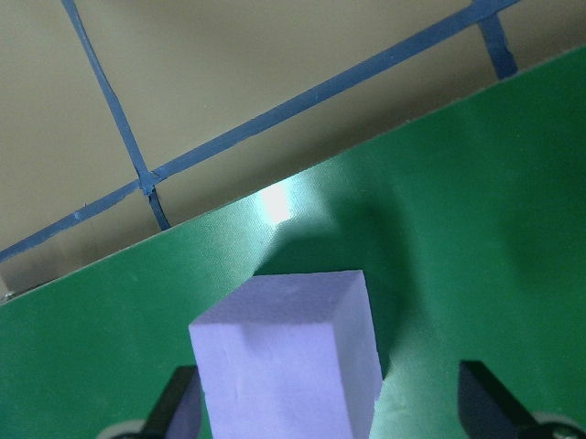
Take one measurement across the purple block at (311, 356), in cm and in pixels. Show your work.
Actual span: about 7.9 cm
Endpoints: (198, 363), (376, 353)
Apparent span = sqrt((376 - 198)^2 + (363 - 353)^2) = 178 px
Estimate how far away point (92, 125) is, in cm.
32.3
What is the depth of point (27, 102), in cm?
34.2
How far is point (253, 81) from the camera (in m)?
0.272
